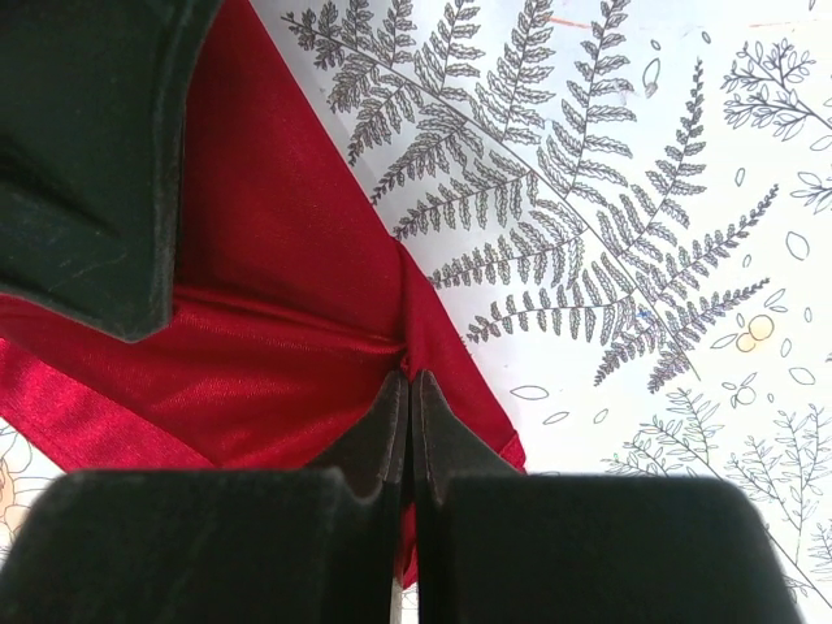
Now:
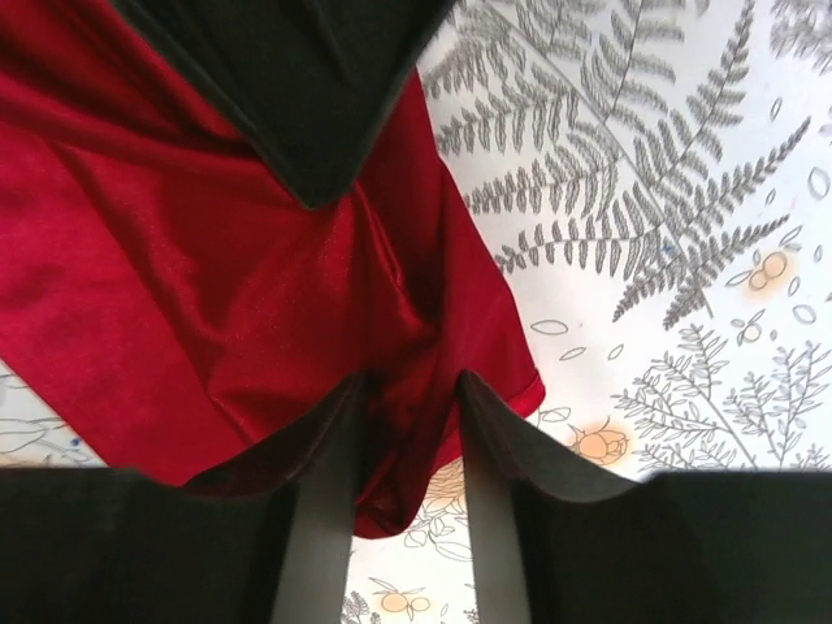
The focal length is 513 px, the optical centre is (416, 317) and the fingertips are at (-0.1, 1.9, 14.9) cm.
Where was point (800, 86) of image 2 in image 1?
[762, 154]
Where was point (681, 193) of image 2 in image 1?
[651, 260]
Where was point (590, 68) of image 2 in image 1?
[546, 151]
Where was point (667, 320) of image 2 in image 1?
[652, 384]
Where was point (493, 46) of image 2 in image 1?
[451, 137]
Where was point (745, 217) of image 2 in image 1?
[722, 282]
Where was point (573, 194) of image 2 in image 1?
[541, 266]
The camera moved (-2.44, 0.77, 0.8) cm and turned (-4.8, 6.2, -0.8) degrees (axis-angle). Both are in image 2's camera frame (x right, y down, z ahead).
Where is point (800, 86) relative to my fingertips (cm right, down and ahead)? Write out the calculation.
In image 1: (762, 154)
Lens distortion: small
With the camera's turn undone = (762, 154) rotated by (4.8, -6.2, 0.8) degrees = (697, 122)
Parallax in x = 697 − 800 = -103 px
Pixels from centre = 697 − 416 = 281 px
Depth = (focal length × move right − pixels from centre × move ahead) ÷ parallax = (513 × (-2.44) − 281 × 0.8) ÷ (-103) = (-1251.72 − 224.8) ÷ (-103) = -1476.52 ÷ (-103) = 14.3 cm
Right of the camera ≈ 10.8 cm
Down from the camera ≈ -6.6 cm
Offset = (right, down, depth) − fingertips = (10.8, -6.6, 14.3) − (-0.1, 1.9, 14.9) = (10.9, -8.5, -0.6) cm
Between the fingers? no
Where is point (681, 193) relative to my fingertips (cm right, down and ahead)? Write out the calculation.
In image 1: (651, 260)
Lens distortion: small
With the camera's turn undone = (651, 260) rotated by (4.8, -6.2, 0.8) degrees = (590, 222)
Parallax in x = 590 − 681 = -91 px
Pixels from centre = 590 − 416 = 174 px
Depth = (focal length × move right − pixels from centre × move ahead) ÷ parallax = (513 × (-2.44) − 174 × 0.8) ÷ (-91) = (-1251.72 − 139.2) ÷ (-91) = -1390.92 ÷ (-91) = 15.3 cm
Right of the camera = (x − centre x) × depth ÷ focal length = (681 − 416) × 15.3 ÷ 513 = 7.9 cm
Down from the camera = (y − centre y) × depth ÷ focal length = (193 − 317) × 15.3 ÷ 513 = -3.7 cm
Offset = (right, down, depth) − fingertips = (7.9, -3.7, 15.3) − (-0.1, 1.9, 14.9) = (8.0, -5.6, 0.4) cm
Between the fingers? no
